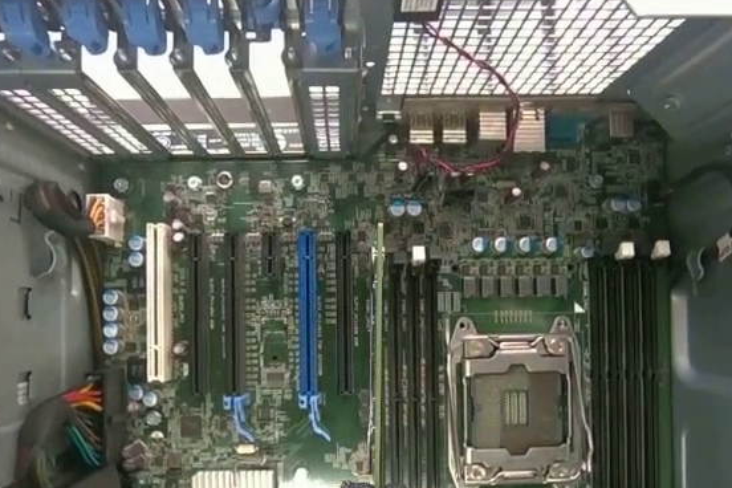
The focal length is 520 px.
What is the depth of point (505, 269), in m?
0.30
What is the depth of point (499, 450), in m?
0.29
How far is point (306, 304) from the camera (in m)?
0.29
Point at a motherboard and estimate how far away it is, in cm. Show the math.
Location: (259, 267)
Edge pixels: (128, 375), (667, 362)
Apparent span = √((667 - 128)² + (375 - 362)²) = 539 px
Physical span ≈ 30.5 cm
Distance from the camera = focal length · physical span / apparent span = 520 · 30.5 / 539 = 29.4 cm
